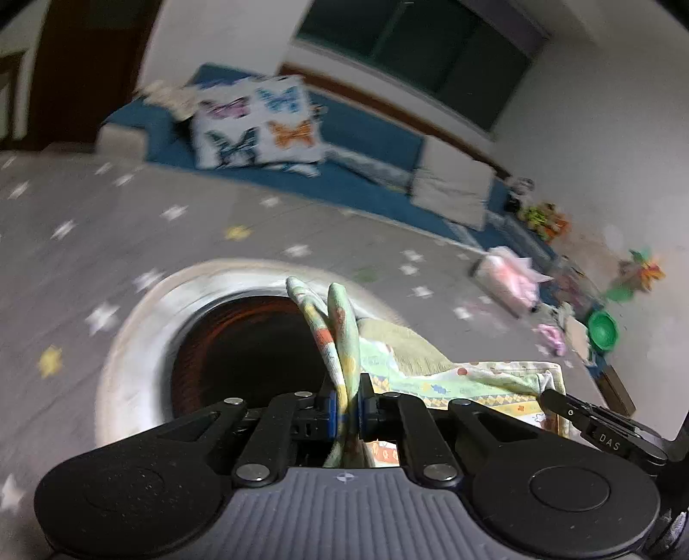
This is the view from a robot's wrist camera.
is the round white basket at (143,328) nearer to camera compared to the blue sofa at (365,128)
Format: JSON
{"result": true}
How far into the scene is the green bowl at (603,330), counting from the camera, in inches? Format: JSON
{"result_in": 57.6}
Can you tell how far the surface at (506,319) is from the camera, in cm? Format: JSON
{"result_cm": 49.5}
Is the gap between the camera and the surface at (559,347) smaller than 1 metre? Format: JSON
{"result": true}
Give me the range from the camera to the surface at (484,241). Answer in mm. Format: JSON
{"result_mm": 1895}
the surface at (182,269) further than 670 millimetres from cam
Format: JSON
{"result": false}
